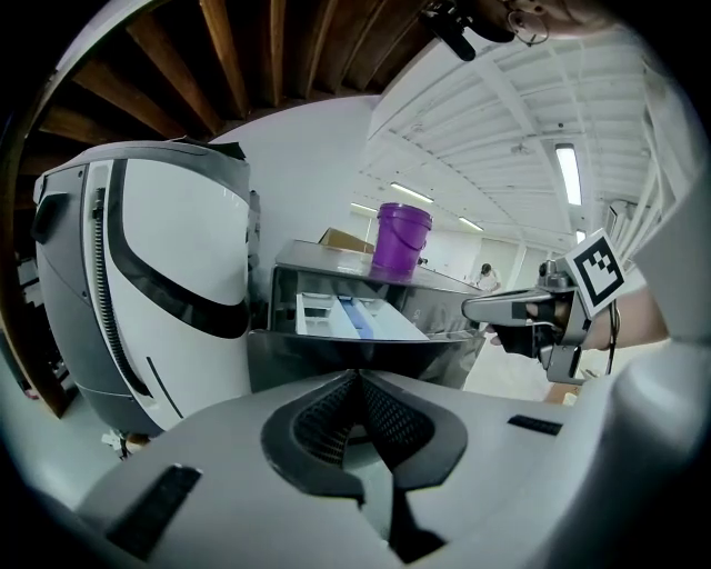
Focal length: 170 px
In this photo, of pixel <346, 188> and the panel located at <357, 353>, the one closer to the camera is the panel located at <357, 353>.
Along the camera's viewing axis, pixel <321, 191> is 1.47 meters out.
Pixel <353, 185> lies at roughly 1.57 meters from the camera.
